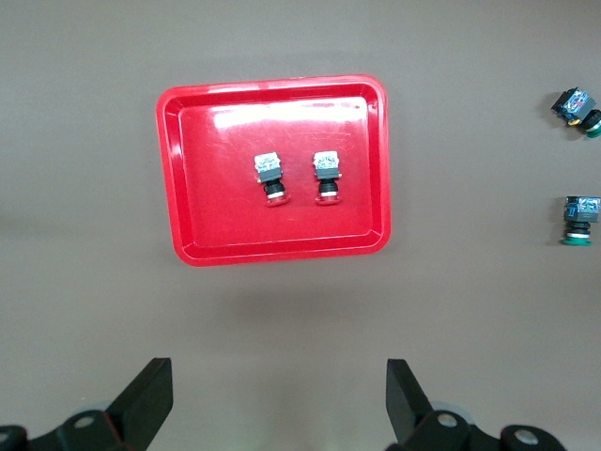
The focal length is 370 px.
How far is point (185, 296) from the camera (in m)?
0.59
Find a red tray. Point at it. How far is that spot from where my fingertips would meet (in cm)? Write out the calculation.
Where the fingertips would meet: pixel (280, 367), depth: about 16.4 cm
Red tray: pixel (225, 235), depth: about 57.6 cm
Forward = object depth - fingertip depth = 57.6 - 16.4 = 41.2 cm
Right of the fingertips: about -11.2 cm
Down from the fingertips: about -5.3 cm
Total distance = sqrt(forward^2 + right^2 + down^2) = sqrt(41.2^2 + (-11.2)^2 + (-5.3)^2) = 43.0 cm
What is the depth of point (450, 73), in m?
0.55
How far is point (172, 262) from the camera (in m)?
0.58
